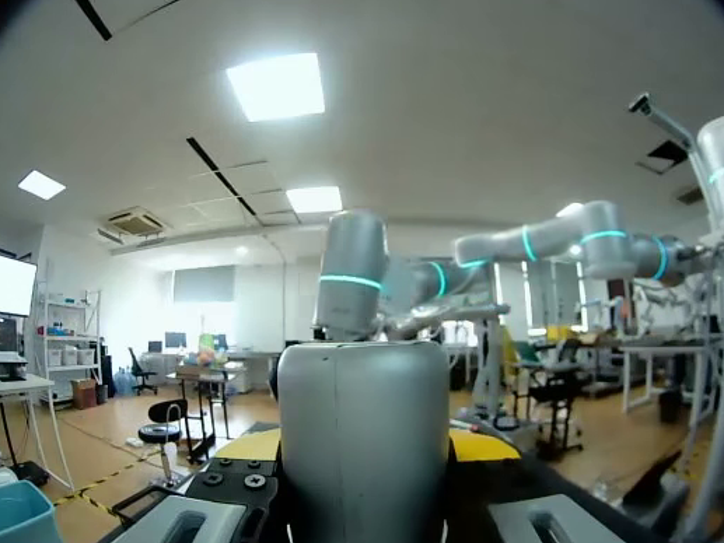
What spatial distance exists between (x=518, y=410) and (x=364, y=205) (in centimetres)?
302.3

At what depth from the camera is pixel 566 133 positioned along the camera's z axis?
1987mm

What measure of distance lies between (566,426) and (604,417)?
1.026 m

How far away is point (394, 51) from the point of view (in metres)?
1.460

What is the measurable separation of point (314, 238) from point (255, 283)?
1.399 metres

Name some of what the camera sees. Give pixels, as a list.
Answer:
- probe [363,479]

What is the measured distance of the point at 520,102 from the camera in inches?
70.04

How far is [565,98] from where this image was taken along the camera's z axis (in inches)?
62.61

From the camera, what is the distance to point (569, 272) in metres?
4.273

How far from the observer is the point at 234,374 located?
7.203ft

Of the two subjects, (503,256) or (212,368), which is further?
(212,368)

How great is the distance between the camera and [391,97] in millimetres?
1893

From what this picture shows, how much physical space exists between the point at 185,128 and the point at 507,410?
12.420ft

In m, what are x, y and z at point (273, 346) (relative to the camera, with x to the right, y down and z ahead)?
(-1.500, 1.240, 4.748)

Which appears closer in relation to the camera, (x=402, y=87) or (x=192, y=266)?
(x=402, y=87)

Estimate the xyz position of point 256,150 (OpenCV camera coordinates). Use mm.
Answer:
(-945, -1114, 2417)

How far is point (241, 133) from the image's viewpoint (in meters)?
2.139

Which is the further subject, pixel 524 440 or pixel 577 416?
pixel 577 416
